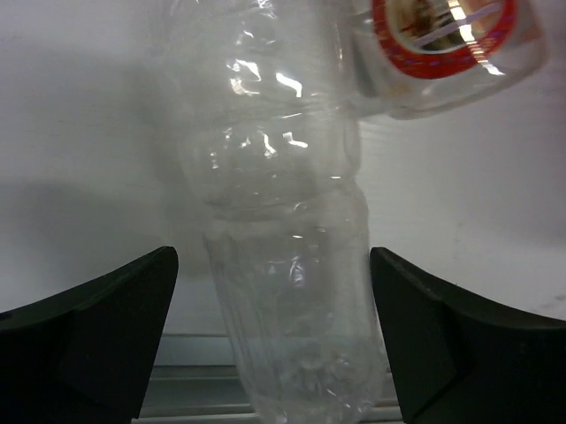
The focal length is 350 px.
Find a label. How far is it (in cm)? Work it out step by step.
Pixel: (431, 39)
Opposite edges: (378, 39), (506, 39)
Apparent span = 506 - 378 = 128 px
Actual span: about 3.8 cm
Depth = focal length * actual span / apparent span = 350 * 3.8 / 128 = 10.4 cm
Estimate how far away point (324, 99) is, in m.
0.149
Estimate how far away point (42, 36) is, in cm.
12.3
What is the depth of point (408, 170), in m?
0.171
